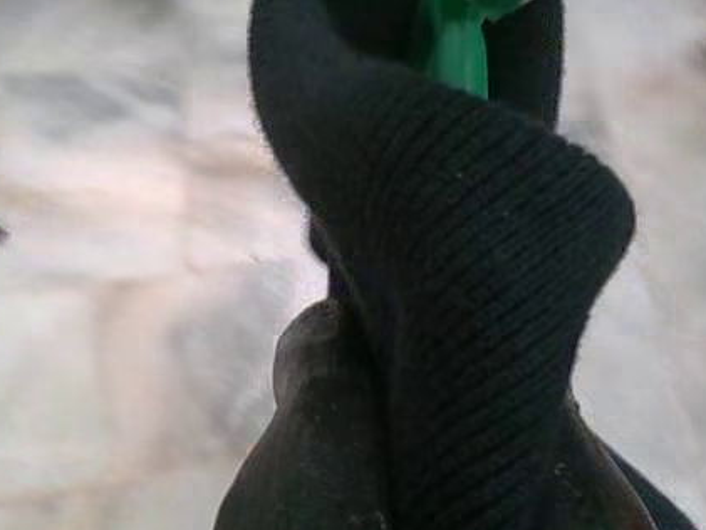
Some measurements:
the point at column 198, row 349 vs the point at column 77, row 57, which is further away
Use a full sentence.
Comparing the point at column 198, row 349 with the point at column 77, row 57, the object at greater depth is the point at column 77, row 57.
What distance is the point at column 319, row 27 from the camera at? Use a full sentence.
From the viewpoint of this photo, the point at column 319, row 27 is 75 millimetres away.
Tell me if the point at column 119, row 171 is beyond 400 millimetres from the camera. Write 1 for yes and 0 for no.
1
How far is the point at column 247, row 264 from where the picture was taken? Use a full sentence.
The camera sees the point at column 247, row 264 at a depth of 850 millimetres.
